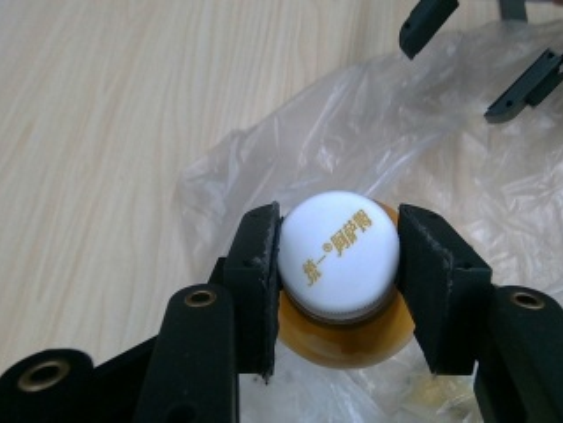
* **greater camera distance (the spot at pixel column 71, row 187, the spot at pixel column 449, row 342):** The spot at pixel column 71, row 187
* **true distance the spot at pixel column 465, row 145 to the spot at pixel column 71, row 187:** 31.2 cm
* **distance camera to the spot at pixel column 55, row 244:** 30.2 cm
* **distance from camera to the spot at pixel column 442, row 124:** 29.1 cm
